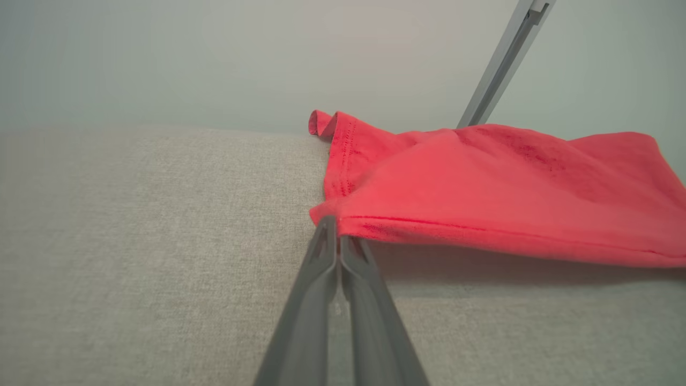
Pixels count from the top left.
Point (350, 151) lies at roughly 8.8 in from the camera.
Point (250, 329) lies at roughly 4.5 in from the camera.
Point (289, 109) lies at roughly 19.6 in from the camera.
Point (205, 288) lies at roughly 4.9 in from the camera.
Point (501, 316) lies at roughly 5.3 in from the camera.
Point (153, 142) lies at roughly 8.4 in from the camera.
